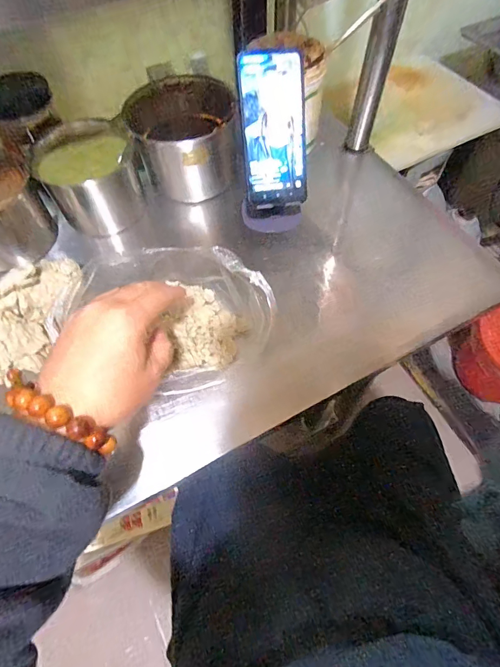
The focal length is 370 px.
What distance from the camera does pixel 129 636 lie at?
0.965 meters

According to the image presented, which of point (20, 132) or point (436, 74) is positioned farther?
point (436, 74)

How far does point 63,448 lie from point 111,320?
0.307 feet

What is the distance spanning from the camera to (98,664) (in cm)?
91.5

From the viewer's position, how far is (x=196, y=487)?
2.085 feet

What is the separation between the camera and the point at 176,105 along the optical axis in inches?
22.06

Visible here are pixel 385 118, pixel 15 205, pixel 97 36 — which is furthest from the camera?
pixel 385 118

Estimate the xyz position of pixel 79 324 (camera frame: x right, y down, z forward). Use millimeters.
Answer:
(-127, -7, 280)

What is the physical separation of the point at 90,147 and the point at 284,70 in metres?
0.270

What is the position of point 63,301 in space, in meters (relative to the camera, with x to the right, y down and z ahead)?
(-0.178, -0.031, 0.355)

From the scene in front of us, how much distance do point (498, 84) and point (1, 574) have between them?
116.3 cm

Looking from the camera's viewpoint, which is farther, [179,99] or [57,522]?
[179,99]

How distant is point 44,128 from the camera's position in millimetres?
551

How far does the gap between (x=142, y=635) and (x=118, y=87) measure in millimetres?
1262

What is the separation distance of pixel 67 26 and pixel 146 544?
1.162 metres

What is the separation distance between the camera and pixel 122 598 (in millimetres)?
986

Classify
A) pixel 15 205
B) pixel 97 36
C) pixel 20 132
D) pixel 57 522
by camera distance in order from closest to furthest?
1. pixel 57 522
2. pixel 15 205
3. pixel 20 132
4. pixel 97 36

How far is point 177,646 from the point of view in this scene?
0.474 meters

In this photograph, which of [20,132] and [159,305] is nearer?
[159,305]

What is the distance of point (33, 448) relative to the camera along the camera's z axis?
9.25 inches

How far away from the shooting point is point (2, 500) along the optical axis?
8.74 inches

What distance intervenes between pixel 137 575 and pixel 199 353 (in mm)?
904

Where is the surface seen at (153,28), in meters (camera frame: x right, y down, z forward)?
(-0.161, -0.510, 0.625)
